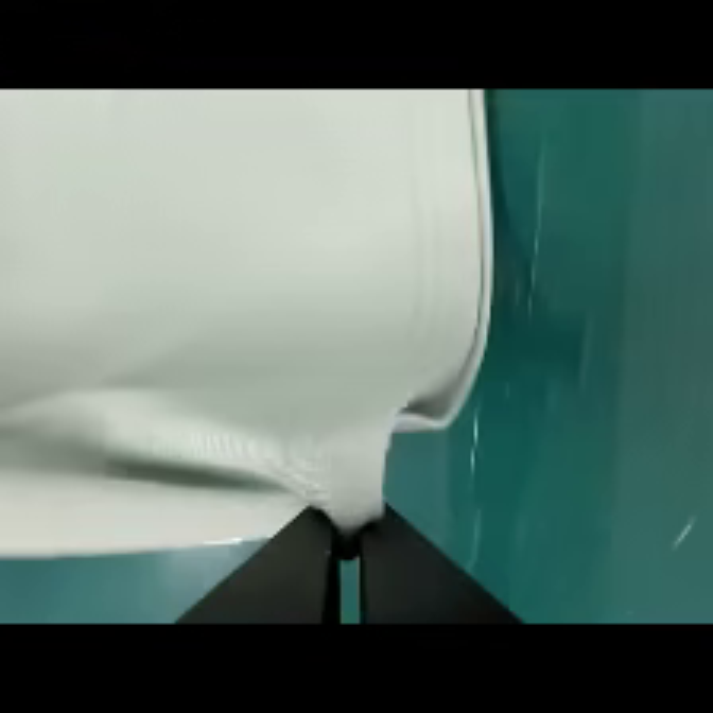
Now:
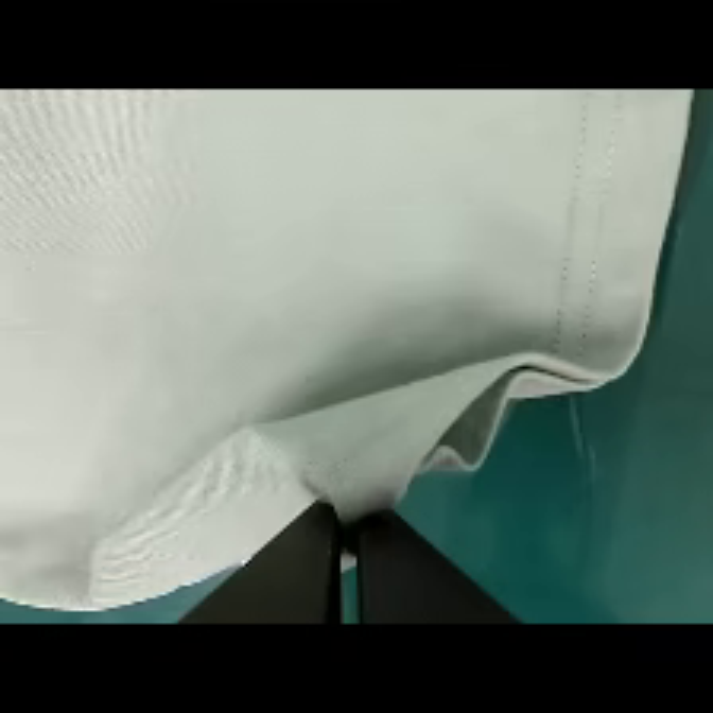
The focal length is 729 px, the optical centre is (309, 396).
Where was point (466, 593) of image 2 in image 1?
on the gripper
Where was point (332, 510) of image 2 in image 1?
on the gripper
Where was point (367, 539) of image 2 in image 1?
on the gripper
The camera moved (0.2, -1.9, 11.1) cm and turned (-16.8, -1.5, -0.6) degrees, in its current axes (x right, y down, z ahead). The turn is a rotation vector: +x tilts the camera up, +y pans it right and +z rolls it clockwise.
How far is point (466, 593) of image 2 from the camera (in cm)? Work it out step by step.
In image 1: it moves with the camera, so can't triangulate
Depth by eye ≈ 11.2 cm
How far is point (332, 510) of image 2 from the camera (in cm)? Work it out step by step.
In image 1: it moves with the camera, so can't triangulate
Depth by eye ≈ 14.9 cm
